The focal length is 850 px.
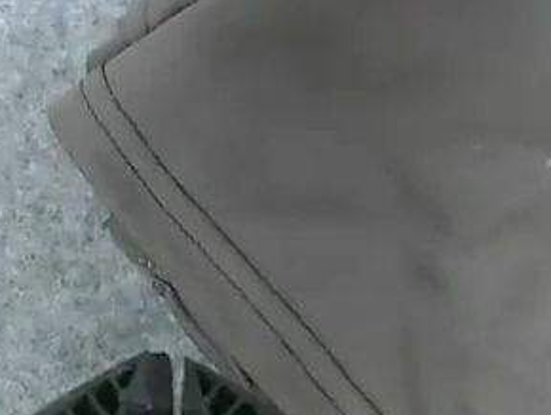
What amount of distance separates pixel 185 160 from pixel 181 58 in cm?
2.6

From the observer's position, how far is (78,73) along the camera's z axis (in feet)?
0.89

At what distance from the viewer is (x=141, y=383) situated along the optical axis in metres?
0.12

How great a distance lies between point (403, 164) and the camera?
230mm

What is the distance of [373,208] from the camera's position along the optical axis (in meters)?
0.23

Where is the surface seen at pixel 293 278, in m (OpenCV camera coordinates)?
(0.005, 0.019, 0.223)

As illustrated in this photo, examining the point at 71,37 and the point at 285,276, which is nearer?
the point at 285,276

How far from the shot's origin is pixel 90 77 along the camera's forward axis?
21.9 cm

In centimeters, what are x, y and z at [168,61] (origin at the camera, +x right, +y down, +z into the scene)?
(-2.7, -3.7, 21.9)

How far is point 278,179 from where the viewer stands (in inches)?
8.91

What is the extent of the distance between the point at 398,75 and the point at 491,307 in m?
0.07

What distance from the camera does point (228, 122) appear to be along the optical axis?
0.22 meters

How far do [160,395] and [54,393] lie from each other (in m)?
0.17

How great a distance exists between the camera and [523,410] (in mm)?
221

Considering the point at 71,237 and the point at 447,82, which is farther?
the point at 71,237

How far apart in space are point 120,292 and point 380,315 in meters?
0.10

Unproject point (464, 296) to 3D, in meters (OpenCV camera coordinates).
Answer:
(0.049, 0.023, 0.226)

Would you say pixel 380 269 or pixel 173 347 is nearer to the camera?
pixel 380 269

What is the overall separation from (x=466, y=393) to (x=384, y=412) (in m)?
0.02

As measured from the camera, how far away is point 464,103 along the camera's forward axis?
0.23m

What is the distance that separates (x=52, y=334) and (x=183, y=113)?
97mm
